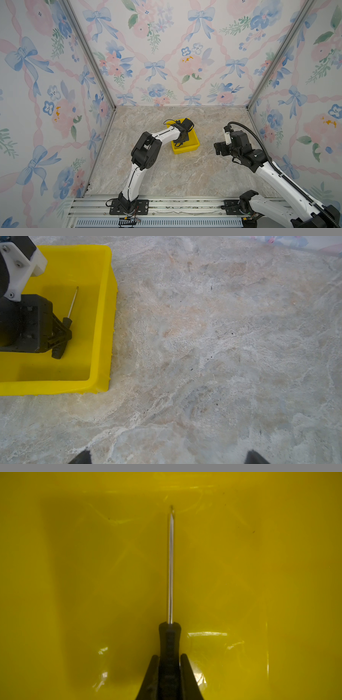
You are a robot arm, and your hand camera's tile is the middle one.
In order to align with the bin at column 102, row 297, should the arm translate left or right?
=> left
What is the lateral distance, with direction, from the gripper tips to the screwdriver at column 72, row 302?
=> 19.6 centimeters to the left
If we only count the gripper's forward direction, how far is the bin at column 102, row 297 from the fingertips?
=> 21.3 centimeters
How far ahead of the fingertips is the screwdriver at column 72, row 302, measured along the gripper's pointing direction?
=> 29.2 centimeters
